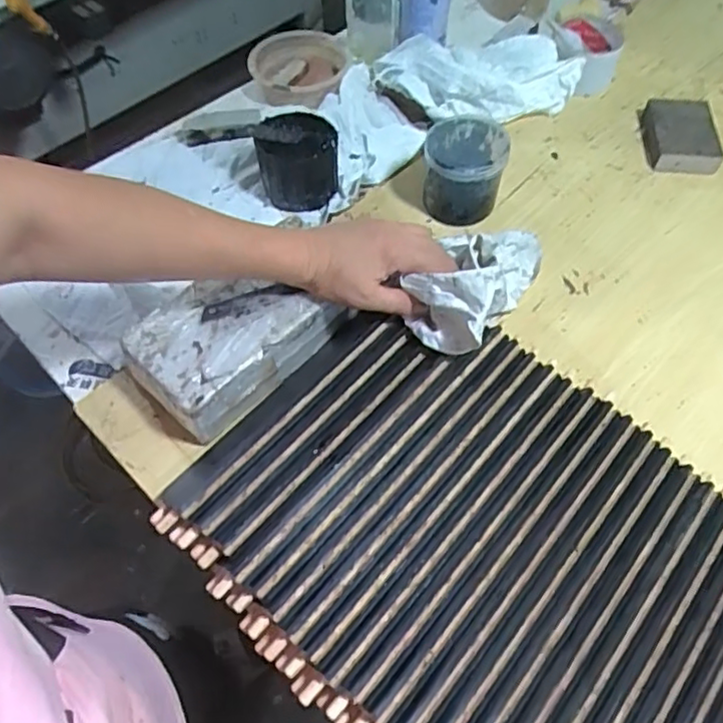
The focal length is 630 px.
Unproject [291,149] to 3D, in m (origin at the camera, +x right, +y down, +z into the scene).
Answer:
(-0.071, -0.215, 0.645)

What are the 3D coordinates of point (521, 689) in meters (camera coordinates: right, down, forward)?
(0.099, 0.203, 0.394)

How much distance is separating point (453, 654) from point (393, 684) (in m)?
0.04

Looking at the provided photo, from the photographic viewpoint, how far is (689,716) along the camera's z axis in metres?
0.39

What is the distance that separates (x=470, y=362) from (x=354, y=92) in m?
0.45

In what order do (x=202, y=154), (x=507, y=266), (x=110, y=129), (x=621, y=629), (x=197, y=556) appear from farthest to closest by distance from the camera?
(x=110, y=129) > (x=202, y=154) > (x=507, y=266) > (x=197, y=556) > (x=621, y=629)

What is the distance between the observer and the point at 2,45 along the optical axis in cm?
102.1

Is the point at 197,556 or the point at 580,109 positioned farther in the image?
the point at 580,109

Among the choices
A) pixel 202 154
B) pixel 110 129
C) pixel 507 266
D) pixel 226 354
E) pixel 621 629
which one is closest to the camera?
pixel 621 629

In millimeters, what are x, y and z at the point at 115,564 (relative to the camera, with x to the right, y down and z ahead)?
(-523, 431, 1349)

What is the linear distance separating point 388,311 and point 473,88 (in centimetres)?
37.6

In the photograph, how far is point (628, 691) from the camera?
39.2 cm

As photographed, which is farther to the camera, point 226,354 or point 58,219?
point 226,354

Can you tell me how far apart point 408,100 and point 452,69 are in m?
0.07

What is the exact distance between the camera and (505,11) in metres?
0.94

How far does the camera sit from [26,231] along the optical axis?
365mm

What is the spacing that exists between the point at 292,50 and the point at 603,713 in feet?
2.59

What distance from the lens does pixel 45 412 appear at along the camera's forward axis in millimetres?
1447

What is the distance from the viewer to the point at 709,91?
806mm

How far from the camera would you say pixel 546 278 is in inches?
25.06

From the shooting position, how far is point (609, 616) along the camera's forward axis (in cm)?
41.6

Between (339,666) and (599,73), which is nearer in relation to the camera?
(339,666)

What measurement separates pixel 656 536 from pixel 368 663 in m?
0.22
